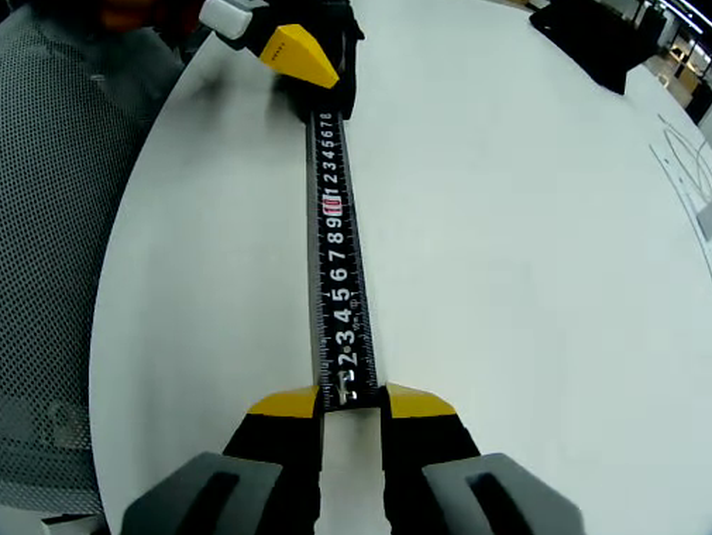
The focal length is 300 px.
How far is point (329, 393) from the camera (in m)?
0.113
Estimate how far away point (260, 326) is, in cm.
13.9
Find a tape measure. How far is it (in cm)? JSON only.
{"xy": [341, 331], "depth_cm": 12.7}
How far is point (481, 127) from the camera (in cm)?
20.3
